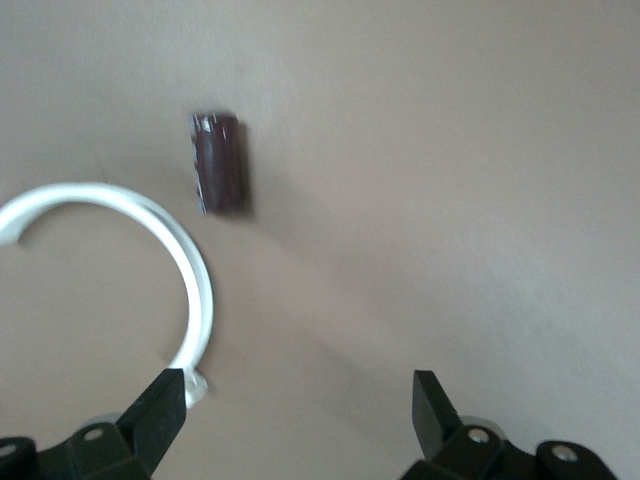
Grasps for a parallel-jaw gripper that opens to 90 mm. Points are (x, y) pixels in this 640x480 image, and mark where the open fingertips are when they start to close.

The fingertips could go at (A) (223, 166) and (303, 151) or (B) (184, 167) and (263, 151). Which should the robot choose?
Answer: B

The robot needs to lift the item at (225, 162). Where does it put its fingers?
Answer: [[188, 166], [258, 163]]

